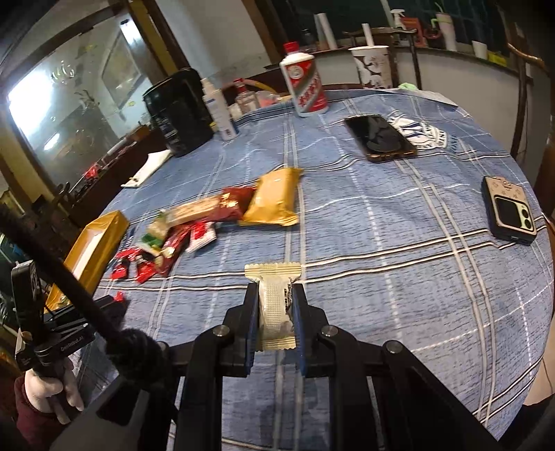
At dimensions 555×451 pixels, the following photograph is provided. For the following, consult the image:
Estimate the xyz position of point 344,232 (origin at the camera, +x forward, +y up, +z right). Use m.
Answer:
(0.189, 0.001, 0.064)

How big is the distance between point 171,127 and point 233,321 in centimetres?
57.7

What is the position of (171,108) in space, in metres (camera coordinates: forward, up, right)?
(0.450, 0.337, -0.278)

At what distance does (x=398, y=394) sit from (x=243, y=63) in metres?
1.945

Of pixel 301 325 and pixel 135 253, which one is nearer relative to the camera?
pixel 301 325

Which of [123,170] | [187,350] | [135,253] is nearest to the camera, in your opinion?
[187,350]

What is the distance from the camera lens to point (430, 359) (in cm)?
9.4

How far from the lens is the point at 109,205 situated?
581 millimetres

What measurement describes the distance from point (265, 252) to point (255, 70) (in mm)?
1746

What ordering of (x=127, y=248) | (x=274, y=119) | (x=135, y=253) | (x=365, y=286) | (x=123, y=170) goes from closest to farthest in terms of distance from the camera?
(x=365, y=286) → (x=135, y=253) → (x=127, y=248) → (x=274, y=119) → (x=123, y=170)

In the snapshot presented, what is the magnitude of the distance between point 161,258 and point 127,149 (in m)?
1.501

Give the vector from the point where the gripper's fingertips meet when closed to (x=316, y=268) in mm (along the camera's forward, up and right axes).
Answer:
(46, 8, 33)

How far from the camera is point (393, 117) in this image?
0.986ft

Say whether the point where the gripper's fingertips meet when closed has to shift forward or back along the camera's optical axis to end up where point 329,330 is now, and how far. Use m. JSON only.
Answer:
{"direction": "back", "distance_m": 0.052}

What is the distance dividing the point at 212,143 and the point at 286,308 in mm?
514

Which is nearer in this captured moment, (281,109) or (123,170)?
(281,109)

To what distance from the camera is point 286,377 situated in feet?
0.405

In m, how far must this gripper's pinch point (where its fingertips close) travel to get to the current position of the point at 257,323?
0.038

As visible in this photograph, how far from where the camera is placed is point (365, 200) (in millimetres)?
204

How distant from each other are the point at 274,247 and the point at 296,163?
143mm

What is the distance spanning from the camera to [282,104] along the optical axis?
0.456m

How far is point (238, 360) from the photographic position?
65 mm

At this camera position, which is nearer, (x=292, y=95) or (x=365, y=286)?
(x=365, y=286)

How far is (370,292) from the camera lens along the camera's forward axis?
0.144 meters

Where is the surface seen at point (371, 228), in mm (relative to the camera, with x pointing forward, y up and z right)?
(181, 6, 88)

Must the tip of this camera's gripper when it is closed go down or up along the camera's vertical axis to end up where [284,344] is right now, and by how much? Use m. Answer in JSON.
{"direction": "down", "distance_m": 0.019}

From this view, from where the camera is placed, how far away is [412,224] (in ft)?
0.548
